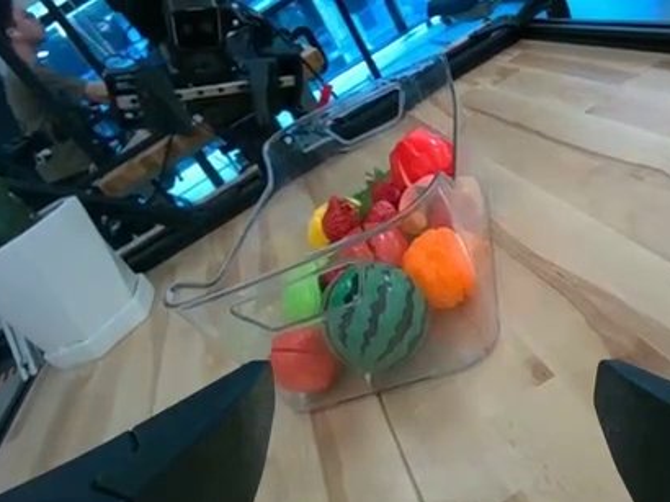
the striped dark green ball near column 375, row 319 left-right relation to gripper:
left
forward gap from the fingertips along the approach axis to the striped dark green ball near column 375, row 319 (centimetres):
17
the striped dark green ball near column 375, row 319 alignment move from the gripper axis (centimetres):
left 2; down 6
